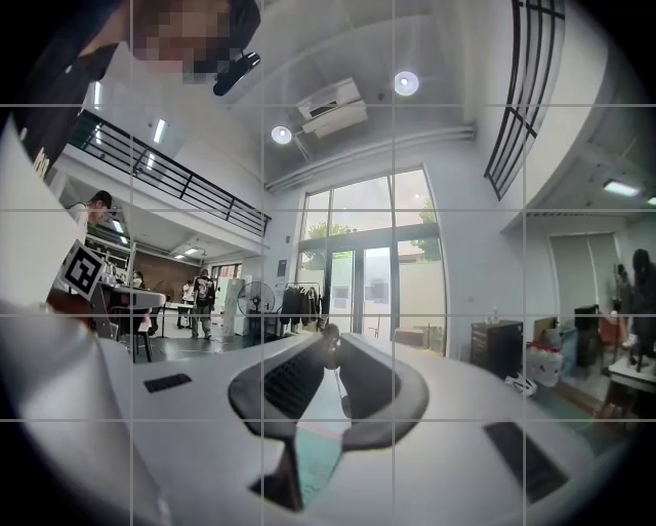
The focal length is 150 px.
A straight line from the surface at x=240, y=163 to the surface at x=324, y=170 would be 2.65 m long.
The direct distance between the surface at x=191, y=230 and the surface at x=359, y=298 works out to 4.03 m.
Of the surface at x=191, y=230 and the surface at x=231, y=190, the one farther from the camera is the surface at x=231, y=190.
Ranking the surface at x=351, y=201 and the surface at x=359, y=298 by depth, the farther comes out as the surface at x=351, y=201.
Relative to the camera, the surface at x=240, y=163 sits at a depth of 3.90 m.
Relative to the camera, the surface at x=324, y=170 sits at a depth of 4.16 m.
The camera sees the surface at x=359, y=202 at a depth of 3.92 m.
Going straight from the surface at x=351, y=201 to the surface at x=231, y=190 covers 3.48 m.
